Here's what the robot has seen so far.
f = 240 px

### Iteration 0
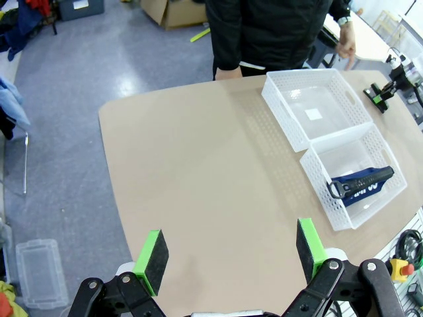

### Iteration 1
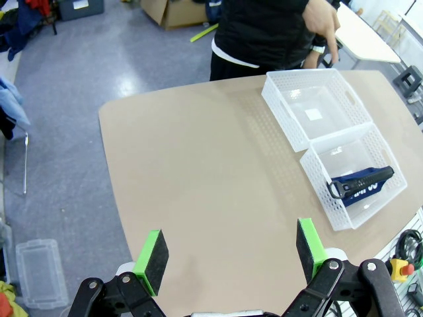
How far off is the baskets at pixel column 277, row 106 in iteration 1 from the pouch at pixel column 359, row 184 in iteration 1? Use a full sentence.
The actual distance between the pouch at pixel column 359, row 184 in iteration 1 and the baskets at pixel column 277, row 106 in iteration 1 is close to 10.8 inches.
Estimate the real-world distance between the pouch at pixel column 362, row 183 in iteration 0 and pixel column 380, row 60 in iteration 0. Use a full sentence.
The 3D distance between the pouch at pixel column 362, row 183 in iteration 0 and pixel column 380, row 60 in iteration 0 comes to 39.0 inches.

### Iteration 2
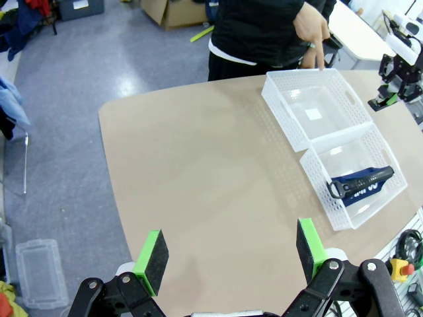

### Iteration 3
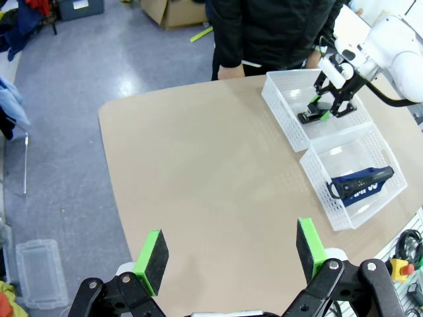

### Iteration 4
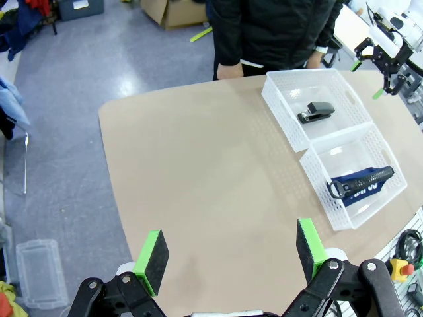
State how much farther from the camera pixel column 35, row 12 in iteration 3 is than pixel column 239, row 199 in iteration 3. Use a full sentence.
The depth of pixel column 35, row 12 in iteration 3 minus the depth of pixel column 239, row 199 in iteration 3 comes out to 41.8 inches.
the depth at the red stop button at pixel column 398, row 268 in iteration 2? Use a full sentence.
The range from the camera to the red stop button at pixel column 398, row 268 in iteration 2 is 22.1 inches.
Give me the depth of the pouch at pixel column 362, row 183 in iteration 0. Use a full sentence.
Measured from the camera, the pouch at pixel column 362, row 183 in iteration 0 is 18.1 inches away.
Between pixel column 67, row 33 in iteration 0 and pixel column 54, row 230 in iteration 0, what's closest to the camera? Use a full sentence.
Pixel column 67, row 33 in iteration 0 and pixel column 54, row 230 in iteration 0 differ in depth, and the closer of them is pixel column 54, row 230 in iteration 0.
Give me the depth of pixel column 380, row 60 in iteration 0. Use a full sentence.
The camera sees pixel column 380, row 60 in iteration 0 at a depth of 39.1 inches.
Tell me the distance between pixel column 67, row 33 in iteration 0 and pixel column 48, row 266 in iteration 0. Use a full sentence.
Between pixel column 67, row 33 in iteration 0 and pixel column 48, row 266 in iteration 0, the distance is 84.4 inches.
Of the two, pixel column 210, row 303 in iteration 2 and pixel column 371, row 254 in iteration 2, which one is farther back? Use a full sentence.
For pixel column 210, row 303 in iteration 2 versus pixel column 371, row 254 in iteration 2, the deeper object is pixel column 371, row 254 in iteration 2.
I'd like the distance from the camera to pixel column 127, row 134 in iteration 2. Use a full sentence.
Measured from the camera, pixel column 127, row 134 in iteration 2 is 19.8 inches away.
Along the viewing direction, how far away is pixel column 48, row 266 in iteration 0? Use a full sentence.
The camera sees pixel column 48, row 266 in iteration 0 at a depth of 40.5 inches.
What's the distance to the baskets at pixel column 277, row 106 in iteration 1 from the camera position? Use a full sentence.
The depth of the baskets at pixel column 277, row 106 in iteration 1 is 22.6 inches.
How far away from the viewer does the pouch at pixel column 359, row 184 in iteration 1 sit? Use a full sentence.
The camera sees the pouch at pixel column 359, row 184 in iteration 1 at a depth of 18.1 inches.
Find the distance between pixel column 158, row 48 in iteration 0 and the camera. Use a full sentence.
In camera coordinates, pixel column 158, row 48 in iteration 0 has a depth of 76.5 inches.
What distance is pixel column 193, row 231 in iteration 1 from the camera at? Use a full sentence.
The range from the camera to pixel column 193, row 231 in iteration 1 is 17.4 inches.
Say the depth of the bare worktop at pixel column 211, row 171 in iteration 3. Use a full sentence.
In camera coordinates, the bare worktop at pixel column 211, row 171 in iteration 3 has a depth of 19.9 inches.
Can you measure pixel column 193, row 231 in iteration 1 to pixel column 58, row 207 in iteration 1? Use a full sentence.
The vector from pixel column 193, row 231 in iteration 1 to pixel column 58, row 207 in iteration 1 has a length of 46.4 inches.
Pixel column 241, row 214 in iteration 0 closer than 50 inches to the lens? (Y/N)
Y
